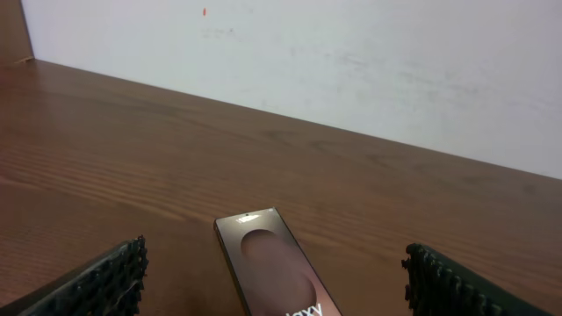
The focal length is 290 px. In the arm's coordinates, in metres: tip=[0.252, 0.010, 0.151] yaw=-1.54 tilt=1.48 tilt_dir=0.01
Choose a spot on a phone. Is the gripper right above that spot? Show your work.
Phone: at (279, 286)
Where the gripper would land: below the image
Offset right in the image ≈ 0.032 m
Offset up in the image ≈ 0.101 m
Image right, in the arm's axes = (cos(yaw), sin(yaw)) = (cos(-1.54), sin(-1.54)) = (0.031, -1.000)
Image up, in the arm's axes = (-sin(yaw), cos(yaw)) = (1.000, 0.031)
Move = offset right × image right + offset up × image up = 0.032 × (0.031, -1.000) + 0.101 × (1.000, 0.031) = (0.102, -0.029) m
Target = tip + move = (0.252, 0.010) + (0.102, -0.029) = (0.354, -0.019) m
Distance to move = √(0.102² + (-0.029)²) = 0.106 m
Lined up (within 0.02 m)? 0.106 ≥ 0.02, so no
